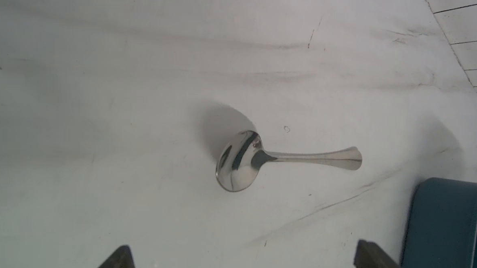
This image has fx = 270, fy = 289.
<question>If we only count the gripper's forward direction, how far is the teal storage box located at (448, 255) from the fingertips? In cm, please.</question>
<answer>Approx. 11.8 cm.</answer>
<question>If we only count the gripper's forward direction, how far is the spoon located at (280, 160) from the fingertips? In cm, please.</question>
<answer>Approx. 10.2 cm.</answer>
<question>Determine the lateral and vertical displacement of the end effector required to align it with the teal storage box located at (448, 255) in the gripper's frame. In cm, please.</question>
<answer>Right 21.1 cm / down 16.9 cm.</answer>
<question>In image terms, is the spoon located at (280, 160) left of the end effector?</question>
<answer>No.</answer>
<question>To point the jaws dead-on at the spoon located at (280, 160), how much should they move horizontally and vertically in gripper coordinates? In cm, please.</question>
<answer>Right 3.0 cm / down 4.2 cm.</answer>
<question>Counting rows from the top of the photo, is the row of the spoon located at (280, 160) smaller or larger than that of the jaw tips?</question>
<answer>Smaller.</answer>
